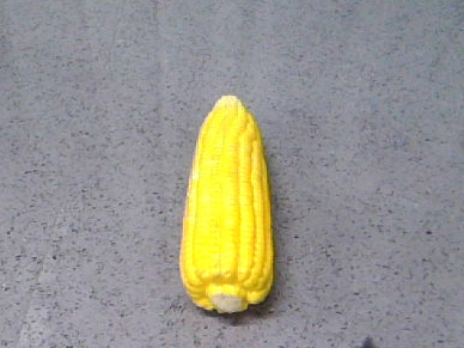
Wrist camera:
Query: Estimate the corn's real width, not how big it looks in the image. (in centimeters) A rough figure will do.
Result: The breadth of the corn is about 5 cm.
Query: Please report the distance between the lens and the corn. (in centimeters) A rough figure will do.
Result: The distance between the lens and the corn is 31 cm.
